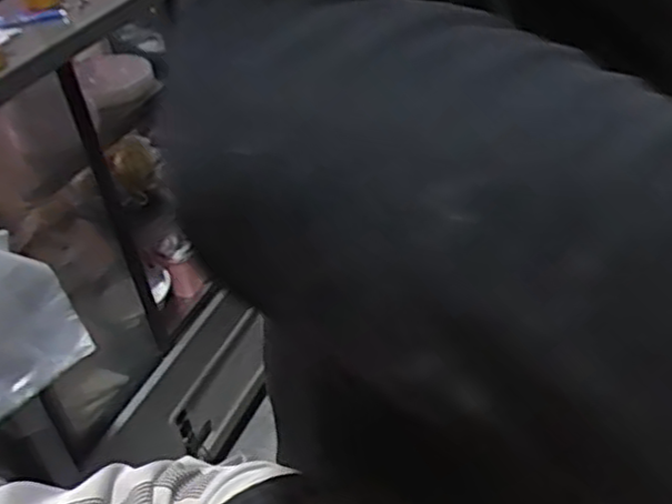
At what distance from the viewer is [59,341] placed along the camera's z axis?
119.2 cm

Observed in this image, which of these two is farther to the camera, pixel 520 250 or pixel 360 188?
pixel 360 188

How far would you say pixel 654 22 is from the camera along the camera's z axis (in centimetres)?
58.4

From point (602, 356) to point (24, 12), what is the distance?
1460mm

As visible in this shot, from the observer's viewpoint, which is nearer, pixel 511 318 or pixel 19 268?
pixel 511 318

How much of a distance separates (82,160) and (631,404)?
1.521 meters

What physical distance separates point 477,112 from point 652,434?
3.42 inches

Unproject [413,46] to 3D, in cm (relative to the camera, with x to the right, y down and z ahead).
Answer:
(2.2, -5.9, 21.3)

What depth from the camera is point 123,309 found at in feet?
5.471

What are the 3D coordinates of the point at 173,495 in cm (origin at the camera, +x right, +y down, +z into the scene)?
(-7.5, 11.2, 34.3)

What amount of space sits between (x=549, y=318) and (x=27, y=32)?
1.401m

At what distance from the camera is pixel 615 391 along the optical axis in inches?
6.75

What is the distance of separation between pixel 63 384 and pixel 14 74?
26.19 inches

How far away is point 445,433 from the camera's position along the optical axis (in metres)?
0.206

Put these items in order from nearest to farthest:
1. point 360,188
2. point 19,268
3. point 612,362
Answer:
point 612,362 → point 360,188 → point 19,268

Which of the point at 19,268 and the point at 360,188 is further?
the point at 19,268

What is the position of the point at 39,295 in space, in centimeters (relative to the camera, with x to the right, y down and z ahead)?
(-46.4, 6.9, 116.8)

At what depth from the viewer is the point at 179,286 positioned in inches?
69.48

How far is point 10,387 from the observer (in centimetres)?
112.9

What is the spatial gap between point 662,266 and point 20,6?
4.937 ft

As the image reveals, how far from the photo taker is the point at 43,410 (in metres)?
1.265

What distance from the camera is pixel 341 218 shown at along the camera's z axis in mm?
201

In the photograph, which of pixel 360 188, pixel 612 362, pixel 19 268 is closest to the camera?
pixel 612 362
